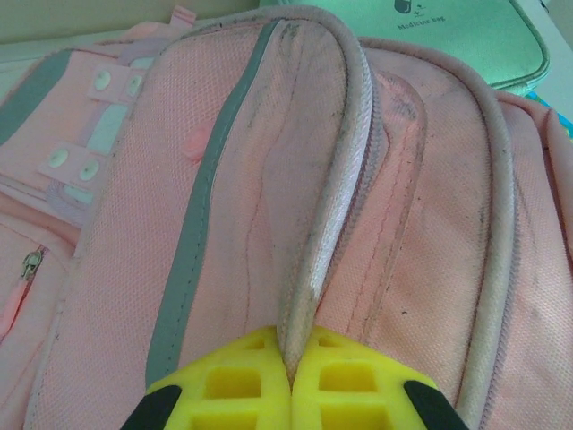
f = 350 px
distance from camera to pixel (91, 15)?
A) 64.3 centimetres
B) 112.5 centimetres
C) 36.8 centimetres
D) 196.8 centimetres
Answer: C)
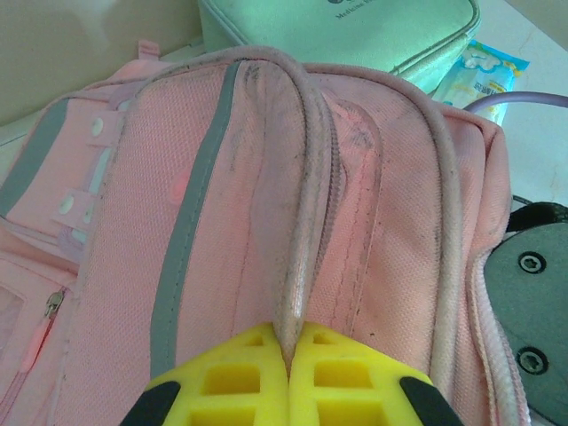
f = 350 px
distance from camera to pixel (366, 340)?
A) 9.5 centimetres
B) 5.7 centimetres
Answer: A)
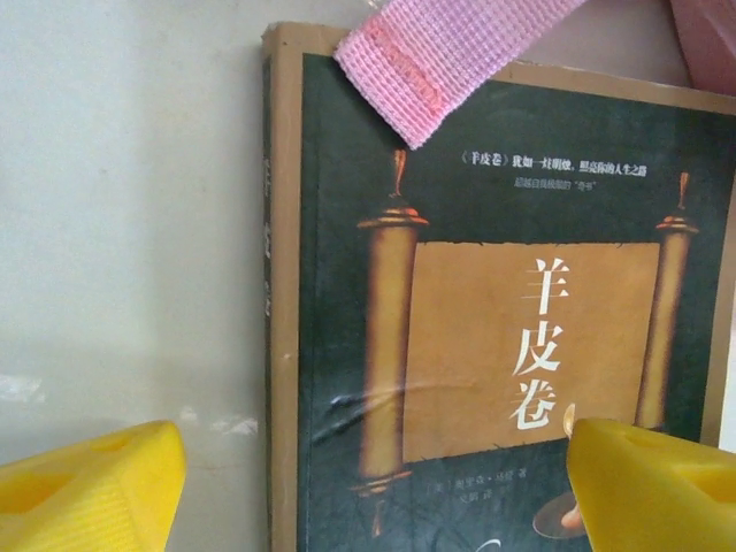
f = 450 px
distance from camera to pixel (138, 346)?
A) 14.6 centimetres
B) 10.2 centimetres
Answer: B)
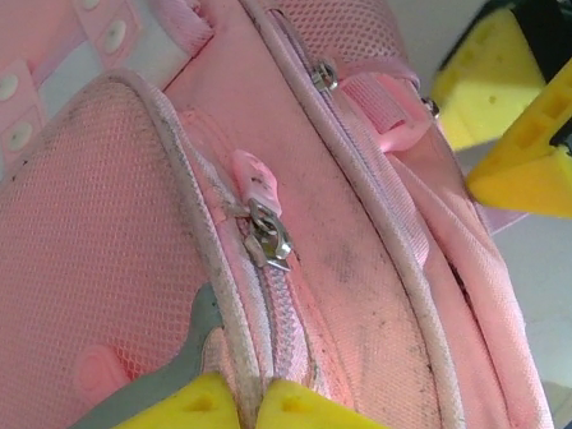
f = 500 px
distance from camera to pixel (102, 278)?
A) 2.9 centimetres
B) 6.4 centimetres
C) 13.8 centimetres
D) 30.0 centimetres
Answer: C)
